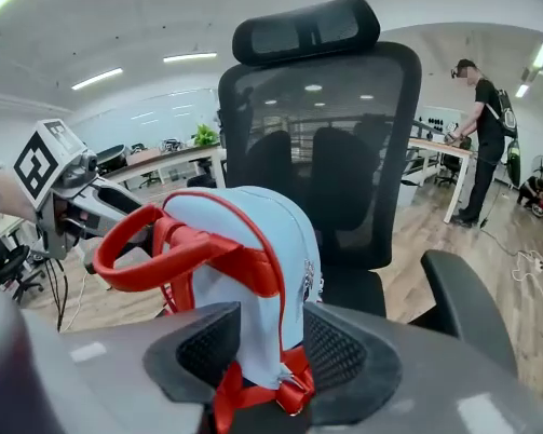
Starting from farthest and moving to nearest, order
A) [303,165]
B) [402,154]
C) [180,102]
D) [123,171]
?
[180,102] > [123,171] > [303,165] > [402,154]

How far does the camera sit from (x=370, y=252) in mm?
377

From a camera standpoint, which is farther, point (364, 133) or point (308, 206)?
point (308, 206)

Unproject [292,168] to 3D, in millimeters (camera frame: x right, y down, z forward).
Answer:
(50, -118, 390)

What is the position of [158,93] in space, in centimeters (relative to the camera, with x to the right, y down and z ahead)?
(-298.1, -331.1, 320.6)

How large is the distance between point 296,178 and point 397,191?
0.233m

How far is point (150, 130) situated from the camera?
3.513m

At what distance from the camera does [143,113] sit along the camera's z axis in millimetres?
3243

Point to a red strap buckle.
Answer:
(293,392)

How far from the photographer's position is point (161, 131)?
12.068ft

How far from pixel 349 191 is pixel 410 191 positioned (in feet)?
6.402

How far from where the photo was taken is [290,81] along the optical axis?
33.3 cm

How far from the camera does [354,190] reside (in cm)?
34.1

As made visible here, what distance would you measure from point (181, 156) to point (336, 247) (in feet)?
3.290

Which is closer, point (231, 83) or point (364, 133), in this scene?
point (364, 133)

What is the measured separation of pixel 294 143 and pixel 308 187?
111 millimetres

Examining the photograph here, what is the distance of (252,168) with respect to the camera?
438 millimetres

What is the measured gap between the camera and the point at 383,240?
13.82 inches
